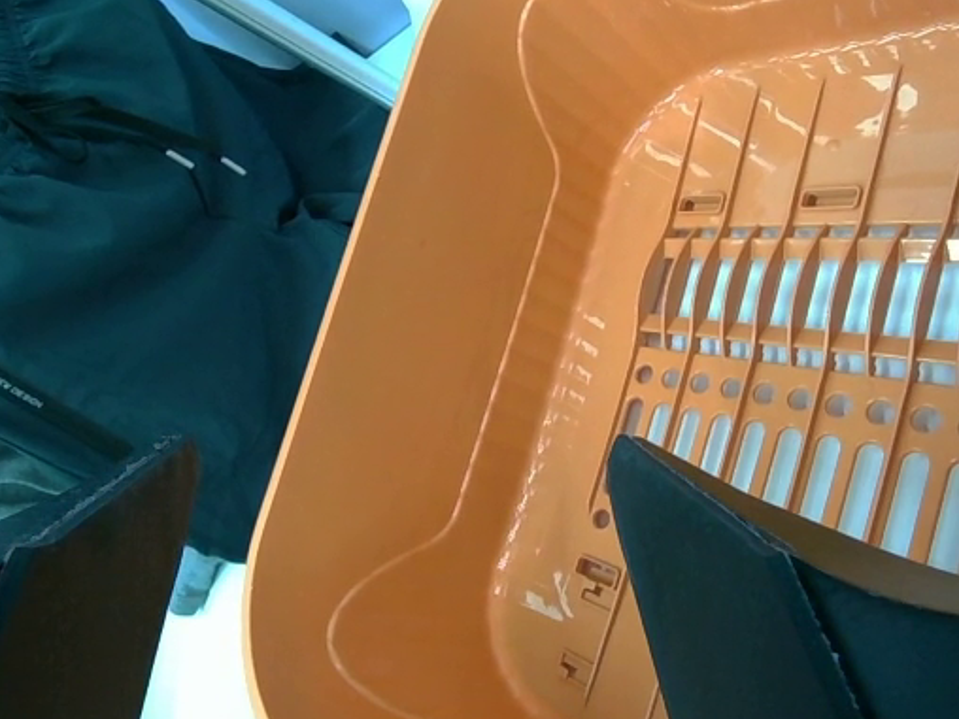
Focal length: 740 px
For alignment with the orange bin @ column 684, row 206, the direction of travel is right.
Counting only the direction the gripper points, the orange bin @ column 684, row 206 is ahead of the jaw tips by 22.9 centimetres.
